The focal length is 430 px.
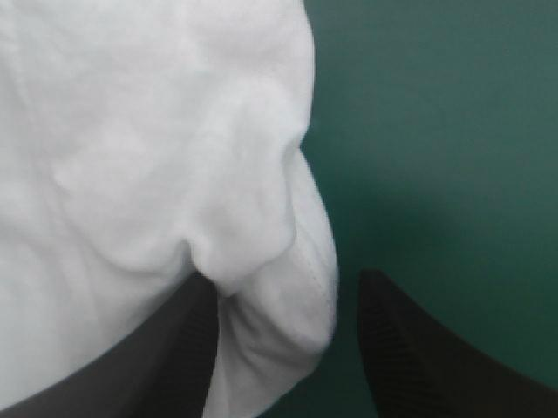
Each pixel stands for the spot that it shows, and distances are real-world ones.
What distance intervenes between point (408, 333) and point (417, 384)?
0.011 meters

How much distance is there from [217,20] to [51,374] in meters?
0.112

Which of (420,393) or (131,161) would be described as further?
(131,161)

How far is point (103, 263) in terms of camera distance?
0.403 ft

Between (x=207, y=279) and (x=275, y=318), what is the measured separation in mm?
21

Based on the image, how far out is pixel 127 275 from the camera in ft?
0.401

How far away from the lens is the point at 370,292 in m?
0.105

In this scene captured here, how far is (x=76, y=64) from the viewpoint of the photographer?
117mm

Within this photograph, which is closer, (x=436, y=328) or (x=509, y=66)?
(x=436, y=328)

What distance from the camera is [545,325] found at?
0.138m

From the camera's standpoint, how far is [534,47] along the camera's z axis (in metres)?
0.121

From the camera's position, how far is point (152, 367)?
74mm

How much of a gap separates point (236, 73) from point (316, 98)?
0.078 feet

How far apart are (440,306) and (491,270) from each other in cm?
1.9

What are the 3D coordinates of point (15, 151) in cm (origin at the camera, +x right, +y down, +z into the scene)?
(-7.2, -1.0, 12.0)

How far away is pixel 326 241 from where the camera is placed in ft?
0.405

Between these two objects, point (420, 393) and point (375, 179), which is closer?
point (420, 393)

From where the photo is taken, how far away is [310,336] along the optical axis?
0.120 meters

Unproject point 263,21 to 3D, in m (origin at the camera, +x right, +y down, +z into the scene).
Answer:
(-0.004, -0.045, 0.115)

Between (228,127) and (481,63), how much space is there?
0.239ft

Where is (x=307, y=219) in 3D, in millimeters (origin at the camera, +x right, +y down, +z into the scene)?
(8, 9, 121)
